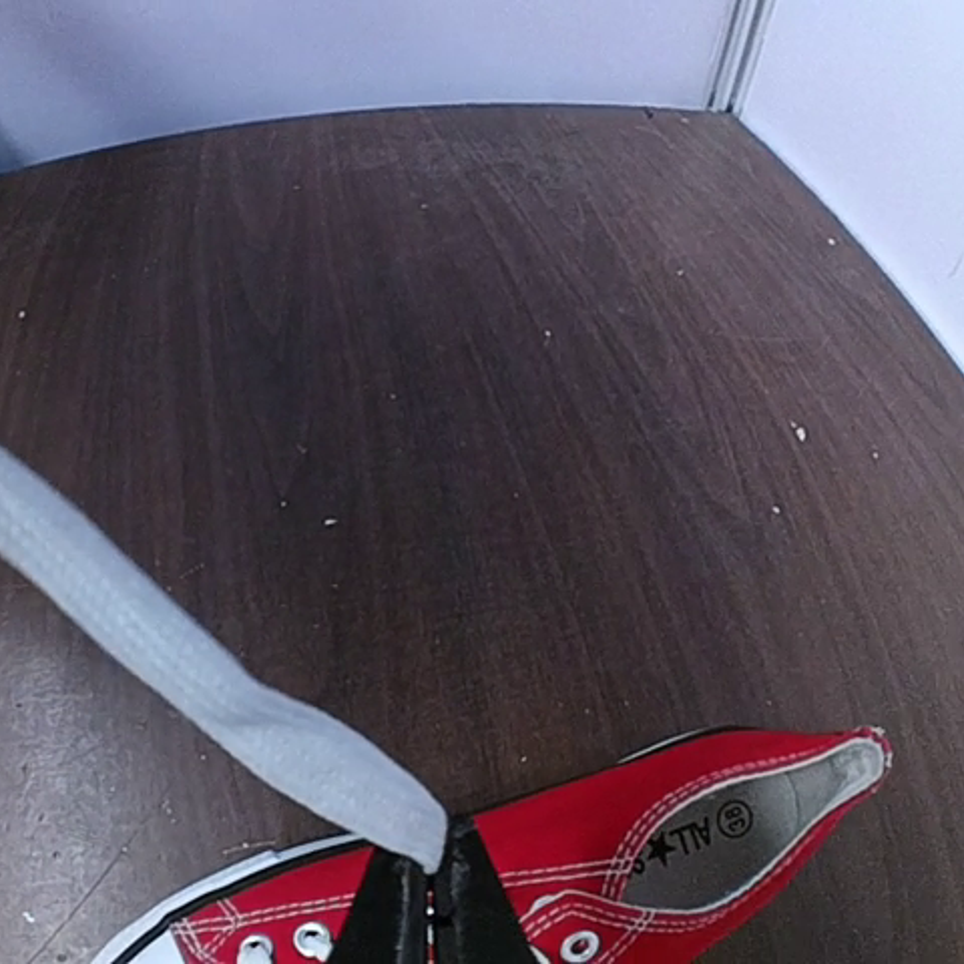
By how much should the gripper move forward to bring its tips level with the insole at [728, 834]? Around 6.1 centimetres
lateral offset of the insole at [728, 834] from the gripper fingers? Right: 9.8 centimetres
For the gripper to line up with the insole at [728, 834], what vertical move in the end effector's frame is needed? Down: 9.4 centimetres
